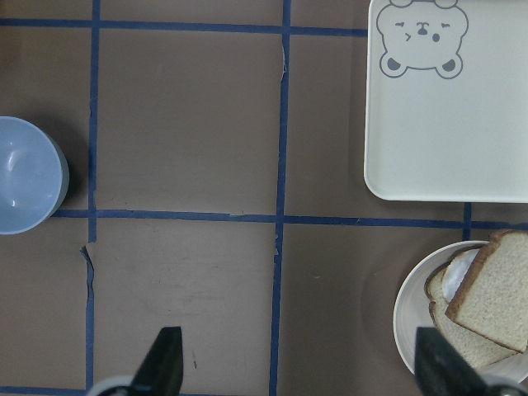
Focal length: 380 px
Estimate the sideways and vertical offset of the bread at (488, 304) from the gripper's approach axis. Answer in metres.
0.252 to the right; 0.099 down
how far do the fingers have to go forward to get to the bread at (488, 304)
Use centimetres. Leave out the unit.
28.3
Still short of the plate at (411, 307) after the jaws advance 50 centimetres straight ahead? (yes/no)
no
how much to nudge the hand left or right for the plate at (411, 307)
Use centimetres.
17.4 to the right
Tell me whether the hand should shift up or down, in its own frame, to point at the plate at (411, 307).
down
